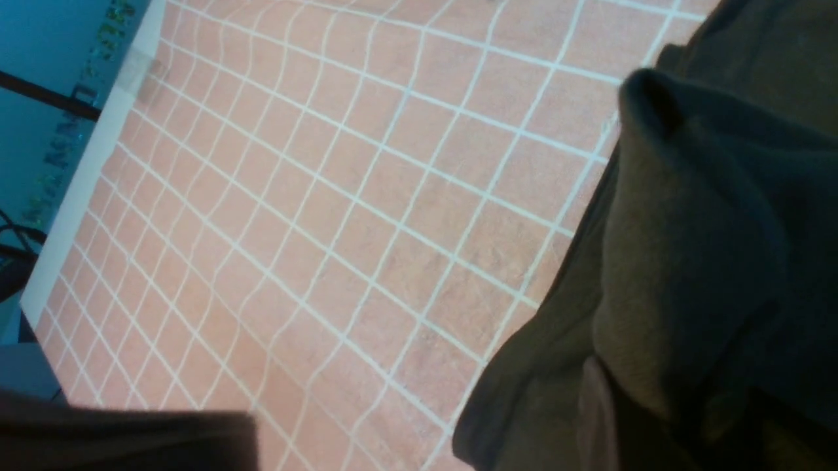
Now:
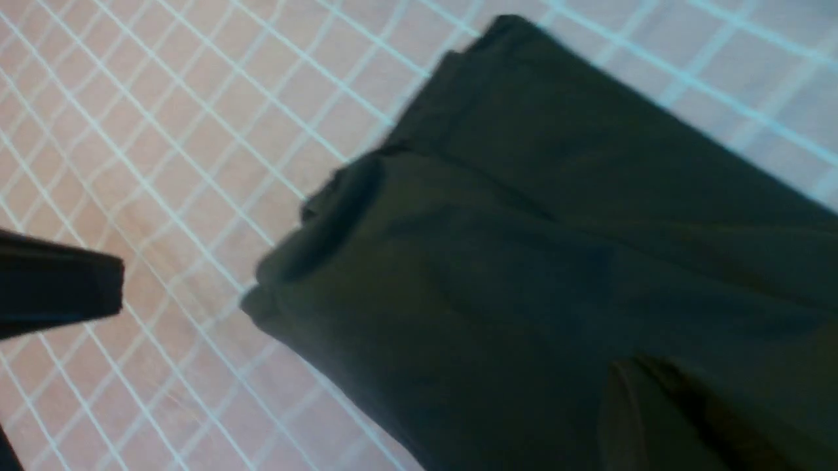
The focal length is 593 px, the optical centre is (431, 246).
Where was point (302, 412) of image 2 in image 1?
out of view
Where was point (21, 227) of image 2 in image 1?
[177, 379]
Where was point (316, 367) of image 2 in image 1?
out of view
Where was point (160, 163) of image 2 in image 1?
[314, 276]
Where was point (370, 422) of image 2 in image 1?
out of view
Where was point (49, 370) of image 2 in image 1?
out of view
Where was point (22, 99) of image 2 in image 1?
[161, 235]
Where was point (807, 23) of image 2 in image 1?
out of view
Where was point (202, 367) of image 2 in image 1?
out of view
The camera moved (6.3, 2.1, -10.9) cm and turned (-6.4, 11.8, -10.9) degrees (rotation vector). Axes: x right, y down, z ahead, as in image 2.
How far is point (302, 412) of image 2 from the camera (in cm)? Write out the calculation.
In image 1: out of view, so can't triangulate
Depth ≈ 38.2 cm
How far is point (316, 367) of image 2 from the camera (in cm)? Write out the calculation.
In image 1: out of view, so can't triangulate
Depth ≈ 38.6 cm
